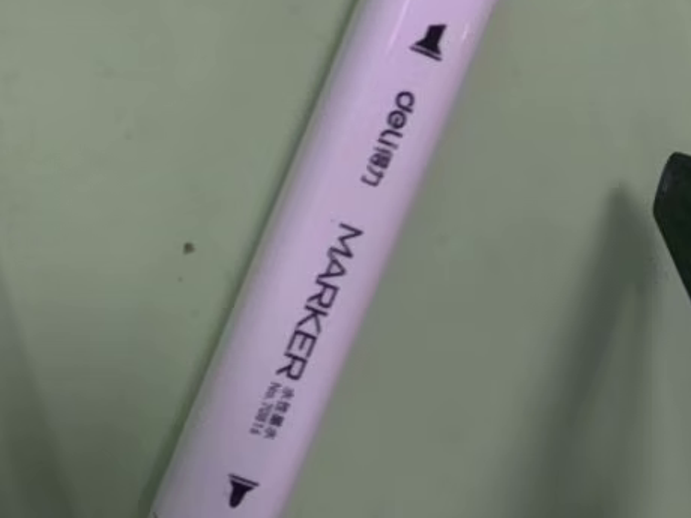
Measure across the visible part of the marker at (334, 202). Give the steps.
Physical span ≈ 1.6 cm
Edge pixels: (282, 181), (400, 230)
Span in the image = √((400 - 282)² + (230 - 181)²) = 128 px
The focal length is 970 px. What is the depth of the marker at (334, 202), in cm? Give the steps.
Depth = focal length × physical span / span in the image = 970 × 1.6 / 128 = 12.1 cm
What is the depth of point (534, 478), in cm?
14.2
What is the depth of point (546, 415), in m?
0.140
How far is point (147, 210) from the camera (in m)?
0.134
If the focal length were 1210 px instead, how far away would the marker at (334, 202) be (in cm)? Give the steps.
Depth = focal length × physical span / span in the image = 1210 × 1.6 / 128 = 15.1 cm
